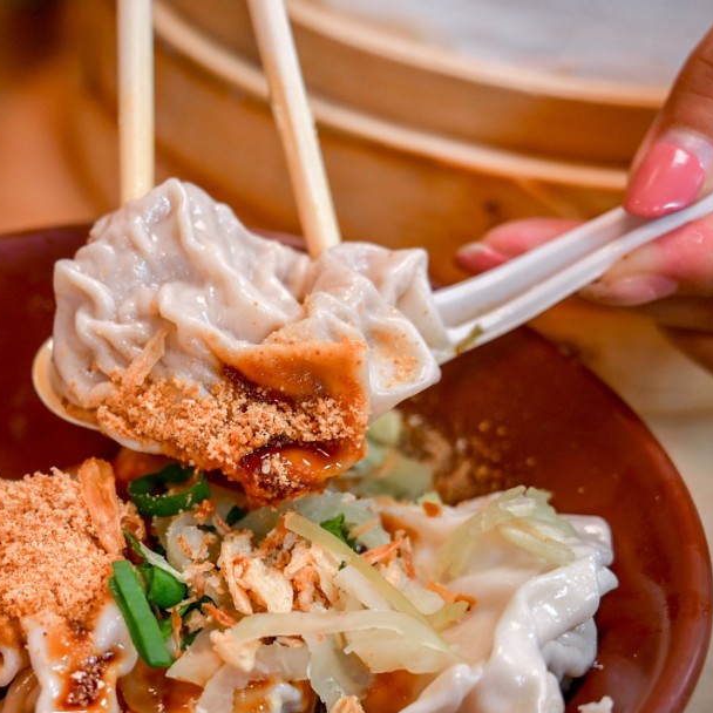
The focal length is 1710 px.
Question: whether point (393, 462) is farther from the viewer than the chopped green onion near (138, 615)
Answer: yes

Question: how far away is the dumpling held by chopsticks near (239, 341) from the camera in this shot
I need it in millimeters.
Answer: 269 millimeters

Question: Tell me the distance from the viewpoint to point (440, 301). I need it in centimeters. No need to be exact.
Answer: 28 centimeters

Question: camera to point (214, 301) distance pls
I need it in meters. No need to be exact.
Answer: 0.27 meters

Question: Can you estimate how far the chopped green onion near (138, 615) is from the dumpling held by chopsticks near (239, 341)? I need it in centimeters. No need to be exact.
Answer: 5 centimeters

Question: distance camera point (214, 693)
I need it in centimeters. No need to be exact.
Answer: 25 centimeters

